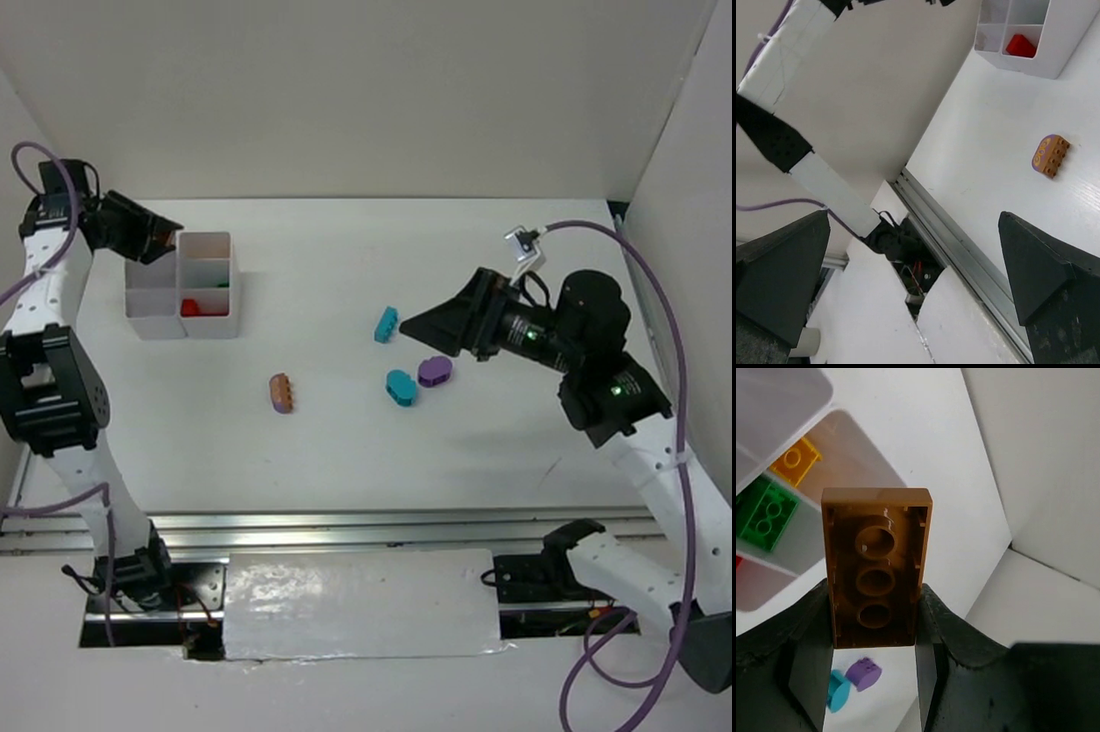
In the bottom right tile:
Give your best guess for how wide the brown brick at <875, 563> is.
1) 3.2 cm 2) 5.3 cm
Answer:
1
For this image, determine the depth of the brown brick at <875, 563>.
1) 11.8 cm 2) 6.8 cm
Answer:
1
